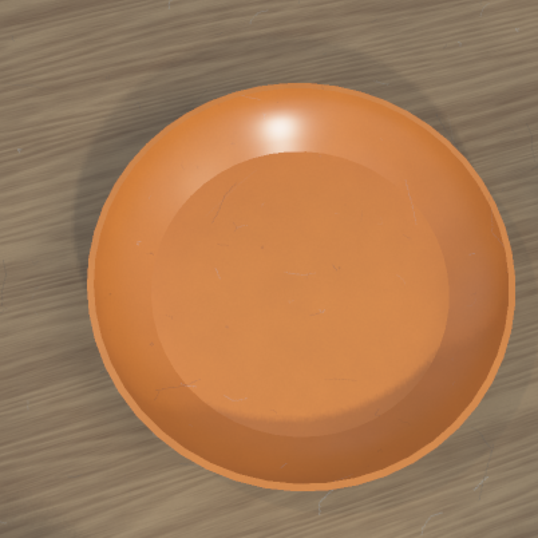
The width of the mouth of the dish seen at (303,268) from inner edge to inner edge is 5.7 inches.
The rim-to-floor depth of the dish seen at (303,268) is 0.7 inches.
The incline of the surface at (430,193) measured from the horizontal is 41°.
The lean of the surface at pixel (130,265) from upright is 48°.
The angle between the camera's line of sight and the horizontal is 71°.
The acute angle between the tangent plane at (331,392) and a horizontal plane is 0°.
